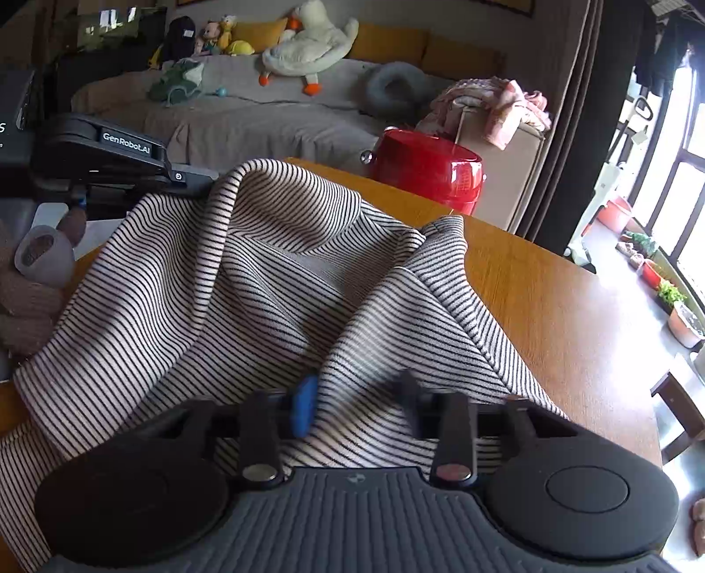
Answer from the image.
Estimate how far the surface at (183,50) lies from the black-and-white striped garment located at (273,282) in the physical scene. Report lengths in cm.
247.5 cm

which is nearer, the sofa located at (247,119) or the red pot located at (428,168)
The red pot

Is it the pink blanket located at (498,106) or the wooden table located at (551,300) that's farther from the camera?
The pink blanket

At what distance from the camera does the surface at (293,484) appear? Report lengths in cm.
5.3 cm

